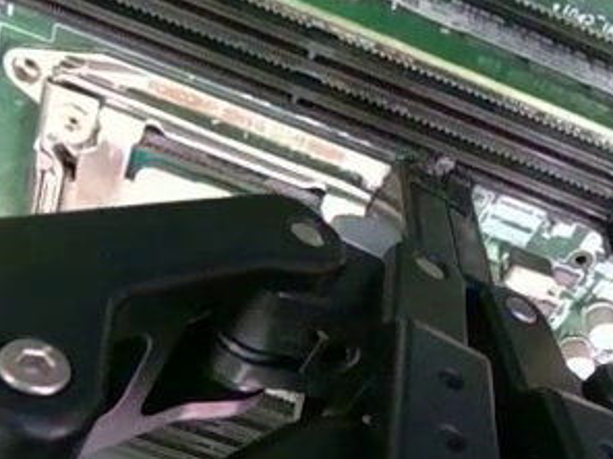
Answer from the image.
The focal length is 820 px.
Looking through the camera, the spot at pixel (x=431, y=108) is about 6.3 inches away.
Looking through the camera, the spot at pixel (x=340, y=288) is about 4.5 inches away.
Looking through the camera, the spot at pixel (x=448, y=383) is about 3.6 inches away.
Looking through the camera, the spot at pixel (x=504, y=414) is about 4.1 inches away.
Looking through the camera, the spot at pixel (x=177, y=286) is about 3.7 inches away.
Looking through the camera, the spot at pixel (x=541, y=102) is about 4.9 inches away.
